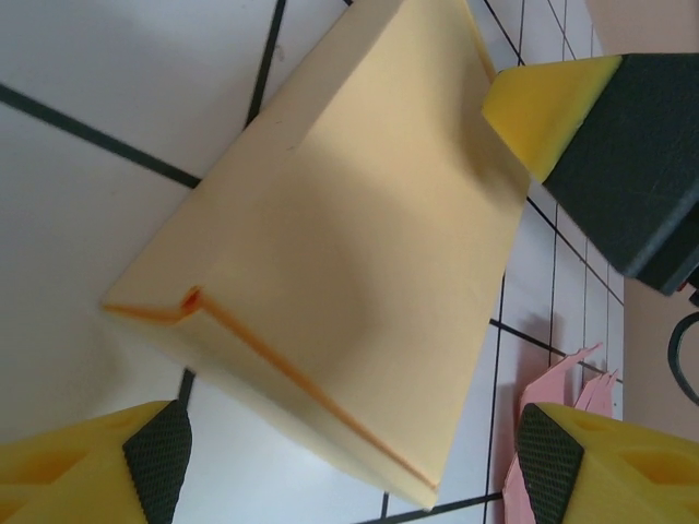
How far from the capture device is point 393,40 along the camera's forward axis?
12.3 centimetres

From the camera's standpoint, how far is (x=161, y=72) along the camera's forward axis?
0.114m

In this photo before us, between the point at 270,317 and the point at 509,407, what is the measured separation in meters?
0.234

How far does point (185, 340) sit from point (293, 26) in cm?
11.8

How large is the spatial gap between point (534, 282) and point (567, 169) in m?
0.221

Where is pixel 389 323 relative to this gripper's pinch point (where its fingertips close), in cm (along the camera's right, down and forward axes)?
(1.0, -1.8, 2.3)

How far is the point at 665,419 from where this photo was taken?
0.544 m

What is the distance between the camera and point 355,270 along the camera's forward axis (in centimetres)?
10.8

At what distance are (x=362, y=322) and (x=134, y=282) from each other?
0.054 meters

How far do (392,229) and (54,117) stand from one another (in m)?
0.085

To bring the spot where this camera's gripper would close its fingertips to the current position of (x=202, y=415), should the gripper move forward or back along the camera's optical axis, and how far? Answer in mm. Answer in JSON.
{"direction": "forward", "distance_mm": 25}

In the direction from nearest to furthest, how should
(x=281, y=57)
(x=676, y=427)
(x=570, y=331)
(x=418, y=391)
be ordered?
(x=418, y=391) < (x=281, y=57) < (x=570, y=331) < (x=676, y=427)

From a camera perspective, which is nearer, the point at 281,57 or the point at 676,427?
the point at 281,57

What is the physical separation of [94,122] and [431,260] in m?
0.097

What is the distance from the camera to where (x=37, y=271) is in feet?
0.300

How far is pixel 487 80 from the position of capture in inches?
6.50

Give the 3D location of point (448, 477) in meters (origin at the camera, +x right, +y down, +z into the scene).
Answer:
(0.050, 0.107, 0.214)

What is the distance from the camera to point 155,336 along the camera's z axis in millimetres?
98

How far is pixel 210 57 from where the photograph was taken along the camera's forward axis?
125 mm

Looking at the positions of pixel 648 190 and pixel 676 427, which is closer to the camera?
pixel 648 190

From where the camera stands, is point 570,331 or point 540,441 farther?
point 570,331

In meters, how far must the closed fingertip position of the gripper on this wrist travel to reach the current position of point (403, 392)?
0.029

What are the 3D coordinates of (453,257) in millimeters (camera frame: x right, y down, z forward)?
(35, -2, 142)

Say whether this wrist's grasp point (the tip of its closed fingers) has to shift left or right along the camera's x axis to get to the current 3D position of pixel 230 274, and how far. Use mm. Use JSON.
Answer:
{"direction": "left", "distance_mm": 24}

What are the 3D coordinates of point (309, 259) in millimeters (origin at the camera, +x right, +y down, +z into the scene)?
(-9, -1, 98)

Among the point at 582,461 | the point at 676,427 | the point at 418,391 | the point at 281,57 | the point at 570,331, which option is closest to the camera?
the point at 582,461

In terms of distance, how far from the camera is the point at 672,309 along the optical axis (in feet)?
1.873
